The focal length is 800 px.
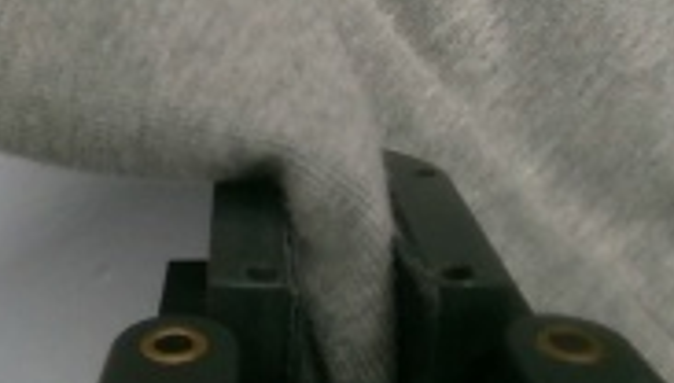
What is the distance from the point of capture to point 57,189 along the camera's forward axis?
18.1 cm

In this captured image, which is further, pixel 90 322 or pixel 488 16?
pixel 90 322

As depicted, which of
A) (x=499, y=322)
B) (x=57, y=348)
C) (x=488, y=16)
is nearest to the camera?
(x=499, y=322)

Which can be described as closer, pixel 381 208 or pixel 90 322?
pixel 381 208

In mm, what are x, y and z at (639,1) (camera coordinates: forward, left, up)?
(137, -49, 31)

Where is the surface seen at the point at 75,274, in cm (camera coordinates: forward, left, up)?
(17.5, 5.9, -1.9)

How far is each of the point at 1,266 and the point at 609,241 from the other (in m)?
0.12

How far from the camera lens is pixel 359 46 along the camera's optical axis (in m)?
0.11

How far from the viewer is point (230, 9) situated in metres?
0.09

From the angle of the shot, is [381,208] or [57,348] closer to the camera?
[381,208]

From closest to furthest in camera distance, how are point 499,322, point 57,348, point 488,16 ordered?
point 499,322 < point 488,16 < point 57,348

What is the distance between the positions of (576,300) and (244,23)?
0.07m

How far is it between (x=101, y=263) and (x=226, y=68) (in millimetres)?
105

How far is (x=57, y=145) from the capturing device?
8.4cm

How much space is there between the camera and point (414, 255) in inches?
3.31

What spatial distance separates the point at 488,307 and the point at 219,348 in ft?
0.09

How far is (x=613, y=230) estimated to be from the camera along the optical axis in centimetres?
13.3

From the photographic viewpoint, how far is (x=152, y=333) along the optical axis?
7.2 centimetres

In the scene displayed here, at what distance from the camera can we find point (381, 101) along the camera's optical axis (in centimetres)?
10.8

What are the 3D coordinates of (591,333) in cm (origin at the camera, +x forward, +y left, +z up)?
(7.5, -2.2, -1.3)

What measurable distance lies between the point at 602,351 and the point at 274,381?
0.03 m

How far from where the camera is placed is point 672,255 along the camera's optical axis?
5.48 inches

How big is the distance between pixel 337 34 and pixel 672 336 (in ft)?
0.27
